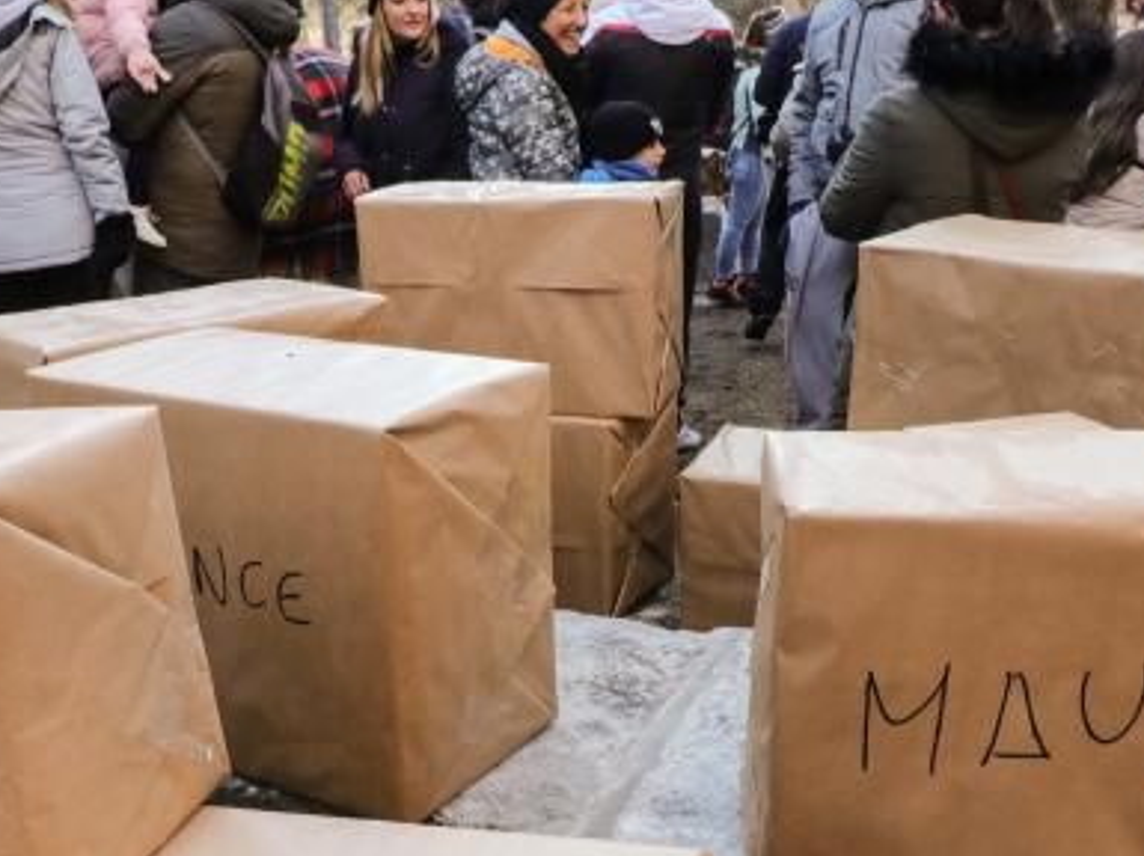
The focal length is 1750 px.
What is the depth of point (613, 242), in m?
2.818
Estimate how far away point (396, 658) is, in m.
1.831
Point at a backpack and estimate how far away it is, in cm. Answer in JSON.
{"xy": [265, 147], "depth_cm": 370.0}
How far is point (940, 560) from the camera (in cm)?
162.4
